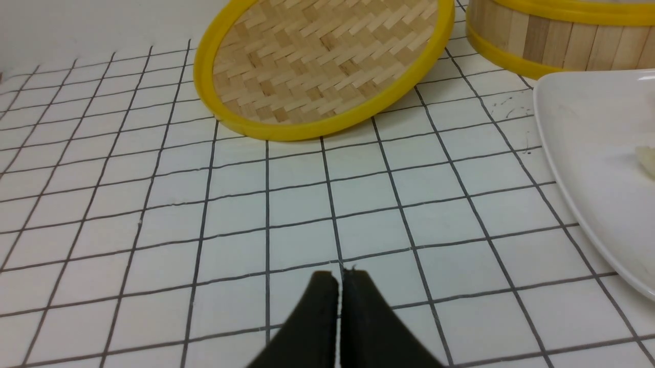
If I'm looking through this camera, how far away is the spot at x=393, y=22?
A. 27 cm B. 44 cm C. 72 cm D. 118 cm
B
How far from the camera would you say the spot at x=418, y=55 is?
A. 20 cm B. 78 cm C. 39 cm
C
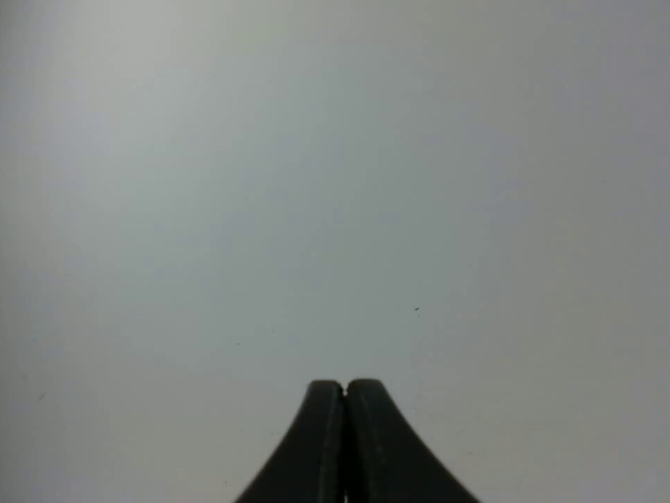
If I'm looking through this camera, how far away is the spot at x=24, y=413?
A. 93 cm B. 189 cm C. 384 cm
A
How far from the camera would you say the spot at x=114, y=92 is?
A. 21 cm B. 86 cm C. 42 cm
B
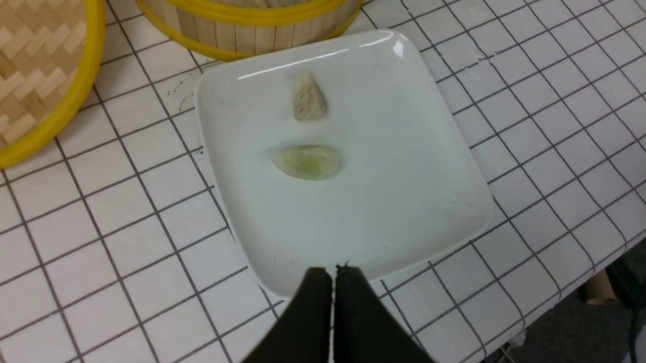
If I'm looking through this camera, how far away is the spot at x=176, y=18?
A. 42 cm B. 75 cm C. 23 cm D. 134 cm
A
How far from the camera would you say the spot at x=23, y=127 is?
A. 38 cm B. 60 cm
A
